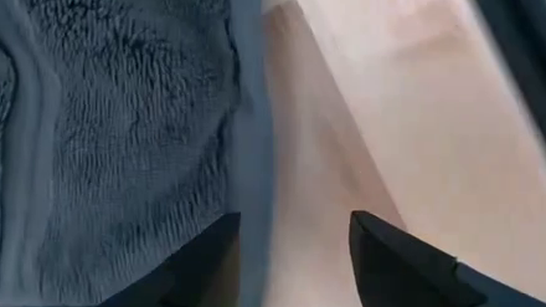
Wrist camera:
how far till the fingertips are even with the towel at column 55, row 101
I'd say 0.062 m.
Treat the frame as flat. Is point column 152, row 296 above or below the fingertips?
In the frame, point column 152, row 296 is below the fingertips.
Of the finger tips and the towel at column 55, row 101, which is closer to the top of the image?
The towel at column 55, row 101 is nearer the top of the image than the finger tips.
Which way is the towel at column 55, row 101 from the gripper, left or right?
Looks like left.
